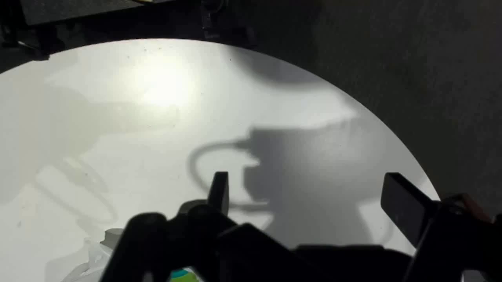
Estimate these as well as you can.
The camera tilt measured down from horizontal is 82 deg.
